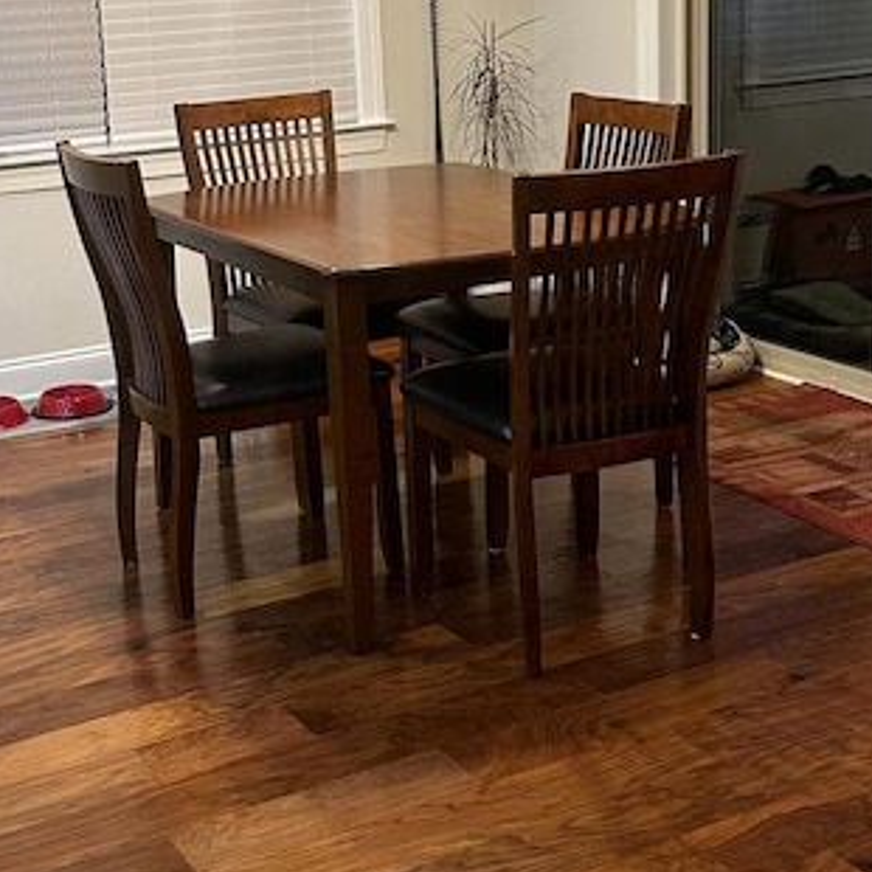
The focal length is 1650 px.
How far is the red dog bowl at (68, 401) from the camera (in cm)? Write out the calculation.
Edge pixels: (34, 408), (112, 401)
Real span ≈ 22.8 cm
Span in pixels = √((112 - 34)² + (408 - 401)²) = 78 px
Distance = focal length · real span / span in pixels = 1650 · 22.8 / 78 = 482.3 cm
